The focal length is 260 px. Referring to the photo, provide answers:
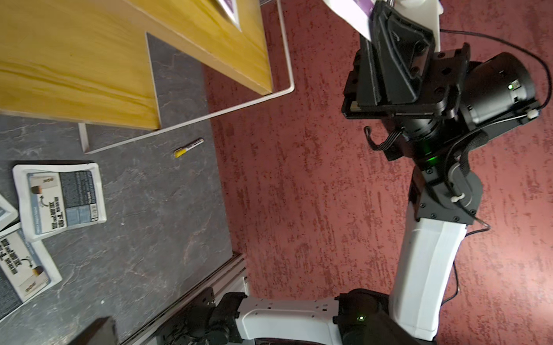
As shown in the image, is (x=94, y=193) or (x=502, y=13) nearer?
(x=94, y=193)

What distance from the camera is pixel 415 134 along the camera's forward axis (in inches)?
12.26

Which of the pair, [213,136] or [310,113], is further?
[213,136]

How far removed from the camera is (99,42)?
0.28 meters

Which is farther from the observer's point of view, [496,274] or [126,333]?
[496,274]

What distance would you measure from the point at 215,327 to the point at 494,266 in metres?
0.66

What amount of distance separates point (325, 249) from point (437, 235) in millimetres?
468

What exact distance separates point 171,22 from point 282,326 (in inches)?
18.30

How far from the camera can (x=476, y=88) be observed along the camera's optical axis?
0.31 m

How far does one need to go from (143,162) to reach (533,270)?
0.89 m

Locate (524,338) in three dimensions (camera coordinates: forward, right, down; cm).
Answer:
(67.8, 56.2, 35.9)

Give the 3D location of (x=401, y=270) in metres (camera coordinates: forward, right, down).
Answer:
(0.388, 0.169, 0.128)

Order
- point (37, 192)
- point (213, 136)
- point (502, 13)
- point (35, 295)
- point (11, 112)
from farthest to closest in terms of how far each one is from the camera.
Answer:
point (213, 136), point (502, 13), point (37, 192), point (35, 295), point (11, 112)

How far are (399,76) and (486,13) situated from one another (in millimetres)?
613

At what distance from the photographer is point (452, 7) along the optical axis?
0.68 meters

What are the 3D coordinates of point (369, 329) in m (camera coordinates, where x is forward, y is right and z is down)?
(0.098, 0.032, 0.053)

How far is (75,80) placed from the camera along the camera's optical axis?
25.1cm

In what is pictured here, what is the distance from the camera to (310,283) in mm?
818

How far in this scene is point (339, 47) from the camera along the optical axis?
0.76 meters

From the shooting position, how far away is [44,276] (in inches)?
12.25

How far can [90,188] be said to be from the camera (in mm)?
392

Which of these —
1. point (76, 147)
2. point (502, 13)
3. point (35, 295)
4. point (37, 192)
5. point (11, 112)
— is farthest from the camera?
point (502, 13)

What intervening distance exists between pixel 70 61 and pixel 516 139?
2.774 feet
